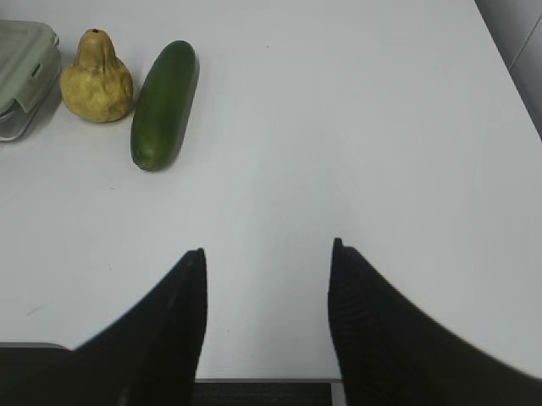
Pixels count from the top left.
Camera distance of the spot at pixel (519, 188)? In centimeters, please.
approximately 39.4cm

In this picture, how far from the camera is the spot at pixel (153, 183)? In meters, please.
approximately 0.400m

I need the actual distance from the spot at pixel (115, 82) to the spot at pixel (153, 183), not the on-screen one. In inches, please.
approximately 4.3in

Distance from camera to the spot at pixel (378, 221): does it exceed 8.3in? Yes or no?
yes

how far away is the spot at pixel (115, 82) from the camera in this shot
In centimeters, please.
approximately 41.5cm

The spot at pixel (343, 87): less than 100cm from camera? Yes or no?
yes

